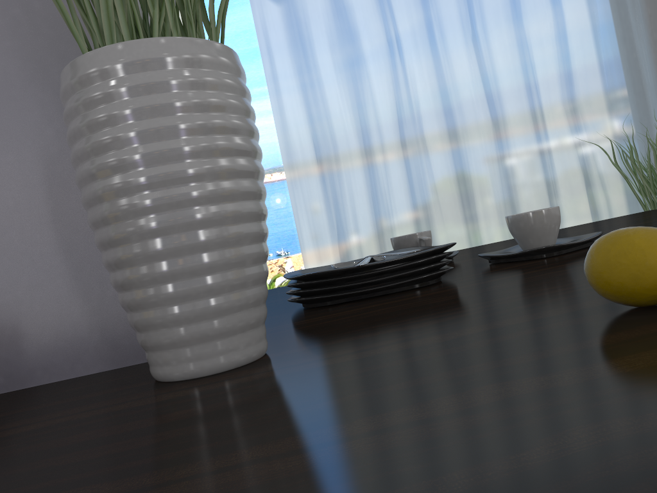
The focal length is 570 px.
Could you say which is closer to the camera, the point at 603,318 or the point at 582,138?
the point at 603,318

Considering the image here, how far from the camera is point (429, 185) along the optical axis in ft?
11.9

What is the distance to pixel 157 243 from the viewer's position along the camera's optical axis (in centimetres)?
40

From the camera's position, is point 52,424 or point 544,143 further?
point 544,143

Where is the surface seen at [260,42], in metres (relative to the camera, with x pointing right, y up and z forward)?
(-0.43, 1.27, 3.55)

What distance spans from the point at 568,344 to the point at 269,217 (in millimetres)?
3452

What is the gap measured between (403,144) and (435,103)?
33 centimetres

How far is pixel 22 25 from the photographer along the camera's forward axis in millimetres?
557

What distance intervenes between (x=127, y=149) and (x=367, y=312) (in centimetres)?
30

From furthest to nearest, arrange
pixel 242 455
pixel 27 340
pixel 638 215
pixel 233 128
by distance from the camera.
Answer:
pixel 638 215 > pixel 27 340 > pixel 233 128 > pixel 242 455

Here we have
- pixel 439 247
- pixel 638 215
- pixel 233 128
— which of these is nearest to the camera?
pixel 233 128

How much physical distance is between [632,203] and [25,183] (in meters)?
3.87

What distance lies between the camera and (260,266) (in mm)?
450

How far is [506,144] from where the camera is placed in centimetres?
369

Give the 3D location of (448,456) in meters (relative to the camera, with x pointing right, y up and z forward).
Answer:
(0.04, -0.07, 0.19)

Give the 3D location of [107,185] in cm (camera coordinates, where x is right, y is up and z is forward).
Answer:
(-16, 4, 40)

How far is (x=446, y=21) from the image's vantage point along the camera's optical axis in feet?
12.0

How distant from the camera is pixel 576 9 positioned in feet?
12.2

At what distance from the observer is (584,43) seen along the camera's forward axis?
3718 millimetres

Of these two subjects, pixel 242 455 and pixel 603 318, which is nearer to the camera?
pixel 242 455

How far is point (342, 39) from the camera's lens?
11.6 ft

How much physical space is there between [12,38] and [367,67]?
128 inches

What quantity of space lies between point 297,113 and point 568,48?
1.85 meters
